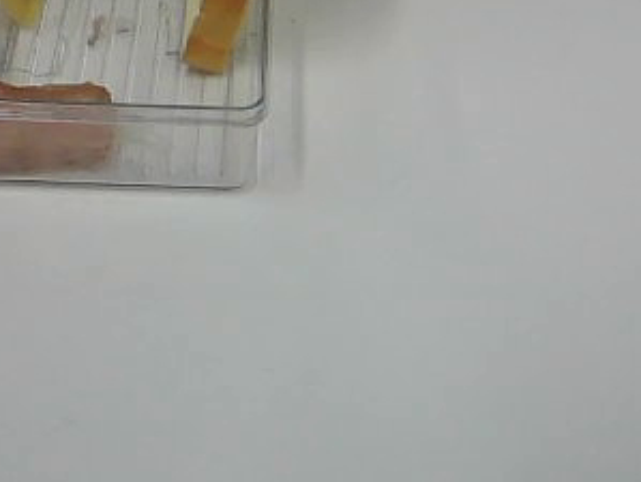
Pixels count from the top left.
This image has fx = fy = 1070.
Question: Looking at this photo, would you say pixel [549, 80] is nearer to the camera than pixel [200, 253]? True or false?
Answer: false

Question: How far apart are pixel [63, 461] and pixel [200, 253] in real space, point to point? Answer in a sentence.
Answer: Measured point to point, pixel [63, 461] and pixel [200, 253] are 9.9 centimeters apart.

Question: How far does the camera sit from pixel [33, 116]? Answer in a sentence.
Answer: Pixel [33, 116] lies at roughly 39.2 centimeters from the camera.

